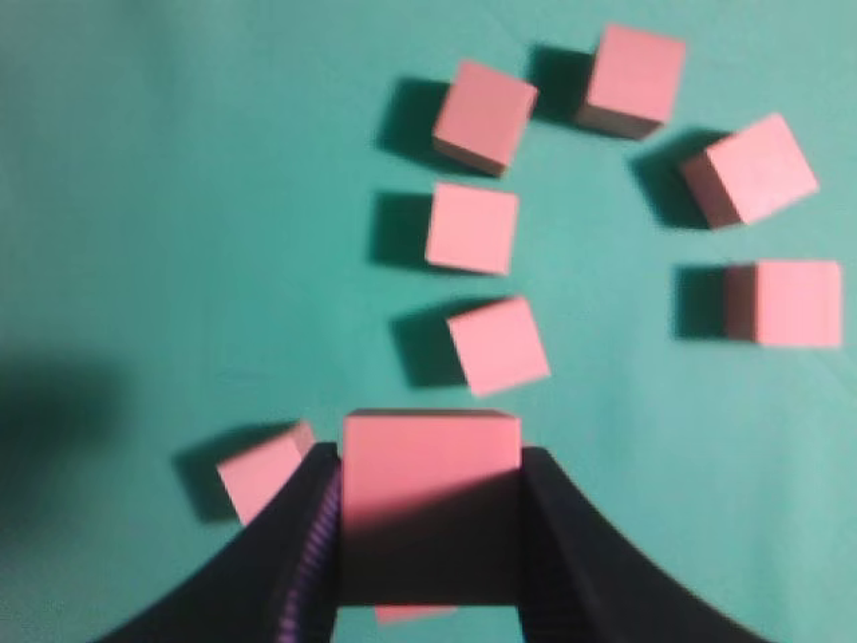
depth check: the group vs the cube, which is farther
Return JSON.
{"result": "group"}
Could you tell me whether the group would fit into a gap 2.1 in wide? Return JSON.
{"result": true}
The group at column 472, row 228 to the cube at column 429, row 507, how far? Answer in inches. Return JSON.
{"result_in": 5.9}
